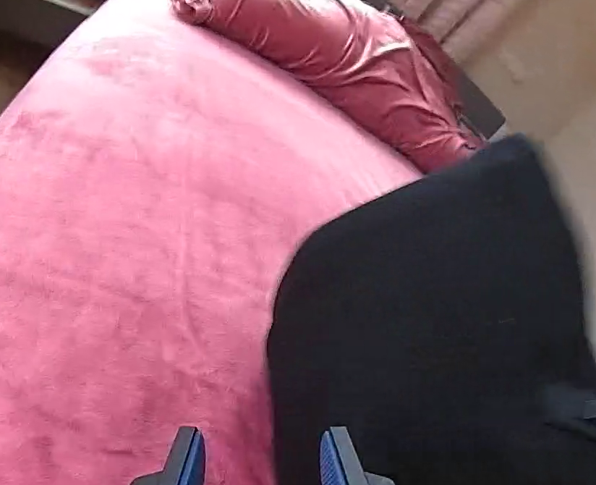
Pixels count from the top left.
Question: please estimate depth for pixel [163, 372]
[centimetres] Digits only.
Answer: 24.5

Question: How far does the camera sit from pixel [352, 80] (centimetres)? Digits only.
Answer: 112.7

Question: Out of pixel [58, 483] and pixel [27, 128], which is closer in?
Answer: pixel [58, 483]

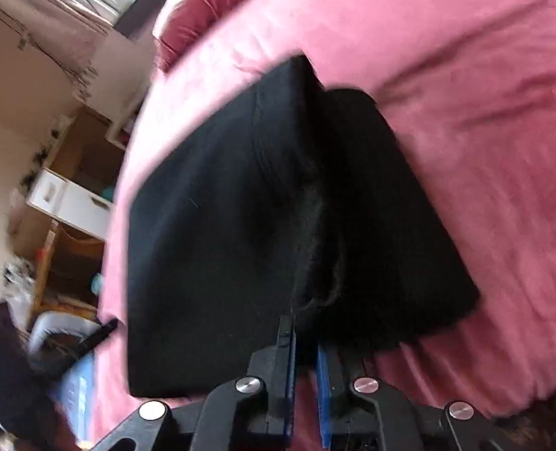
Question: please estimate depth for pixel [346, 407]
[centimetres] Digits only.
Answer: 6.6

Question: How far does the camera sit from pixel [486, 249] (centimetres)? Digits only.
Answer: 13.4

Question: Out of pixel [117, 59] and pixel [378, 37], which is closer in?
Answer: pixel [378, 37]

